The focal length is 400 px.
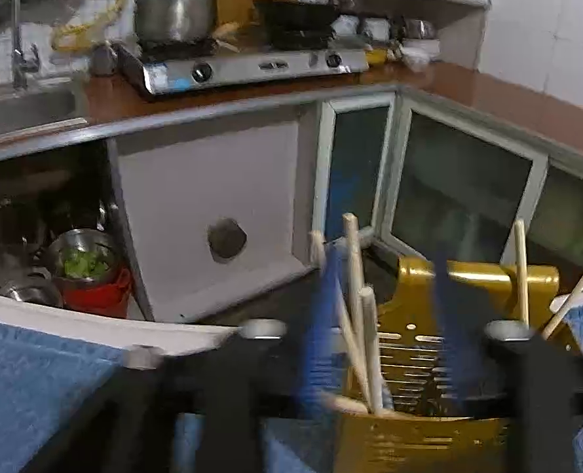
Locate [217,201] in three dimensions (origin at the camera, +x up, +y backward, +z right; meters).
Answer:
(0.093, -1.152, -0.212)

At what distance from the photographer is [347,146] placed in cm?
125.4

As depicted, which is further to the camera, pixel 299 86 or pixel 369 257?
pixel 369 257

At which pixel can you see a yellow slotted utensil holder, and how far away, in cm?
(417, 452), 21.0 cm

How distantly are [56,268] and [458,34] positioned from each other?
71.60 inches

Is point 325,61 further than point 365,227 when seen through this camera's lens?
No

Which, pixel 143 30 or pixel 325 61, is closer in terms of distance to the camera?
pixel 143 30

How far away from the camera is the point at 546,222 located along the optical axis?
99.2 cm

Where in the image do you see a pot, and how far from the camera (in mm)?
(175, 7), 892 mm

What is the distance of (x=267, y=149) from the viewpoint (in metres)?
1.157

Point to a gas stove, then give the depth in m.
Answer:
(247, 66), 0.982 m

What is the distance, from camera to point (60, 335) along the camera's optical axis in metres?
0.358

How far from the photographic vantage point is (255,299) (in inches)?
54.86

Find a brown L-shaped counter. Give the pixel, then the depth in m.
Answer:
[581, 125], 1.003 m

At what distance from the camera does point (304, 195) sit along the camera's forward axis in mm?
1302

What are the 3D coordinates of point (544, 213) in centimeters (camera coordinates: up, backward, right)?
(4.2, -98.3, 70.5)

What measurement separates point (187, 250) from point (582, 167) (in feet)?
3.611

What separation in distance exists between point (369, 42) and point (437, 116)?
49.3 centimetres

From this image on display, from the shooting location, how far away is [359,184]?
4.587 ft

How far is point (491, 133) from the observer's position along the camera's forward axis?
3.311 feet

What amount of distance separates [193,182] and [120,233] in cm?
24.4
